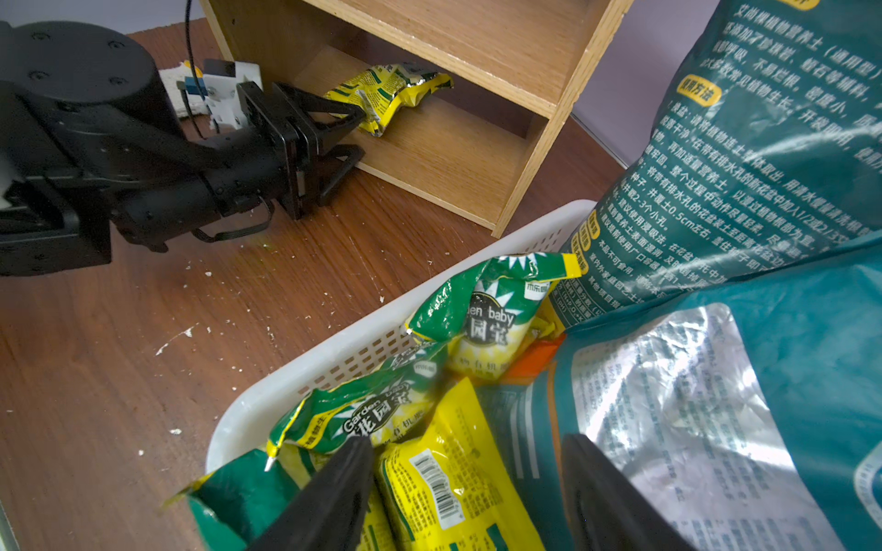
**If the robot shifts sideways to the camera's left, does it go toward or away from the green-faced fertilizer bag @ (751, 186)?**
away from

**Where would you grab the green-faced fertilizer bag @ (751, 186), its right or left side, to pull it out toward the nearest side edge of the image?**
right

